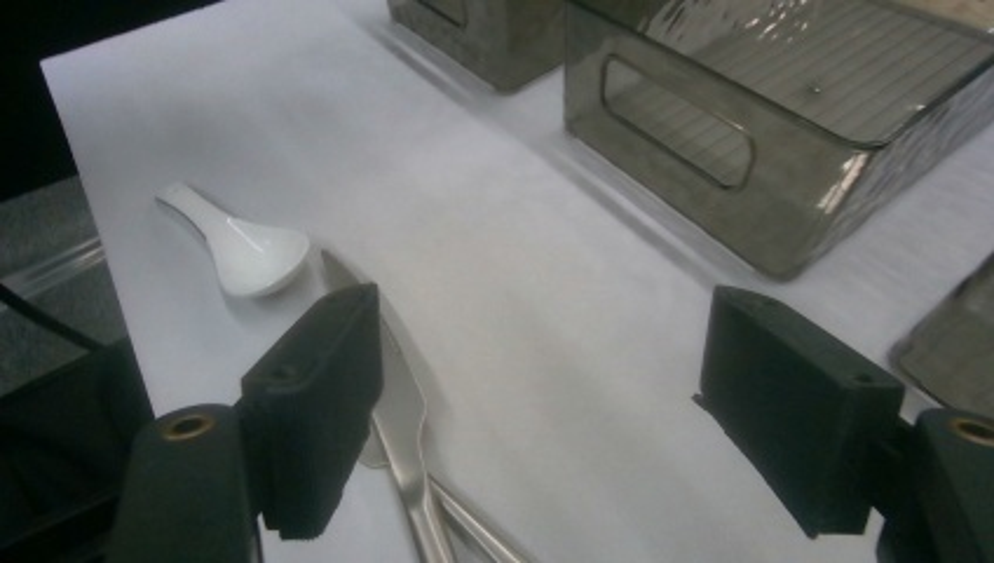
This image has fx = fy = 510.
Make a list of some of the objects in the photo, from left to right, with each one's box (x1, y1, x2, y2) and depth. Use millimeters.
- white soup spoon: [157, 183, 309, 298]; 244 mm
- silver table knife: [321, 251, 525, 563]; 192 mm
- silver metal utensil: [361, 427, 527, 563]; 175 mm
- silver metal utensil: [373, 321, 455, 563]; 191 mm
- transparent gray plastic bin: [565, 0, 994, 279]; 178 mm
- transparent gray plastic bin: [891, 253, 994, 418]; 171 mm

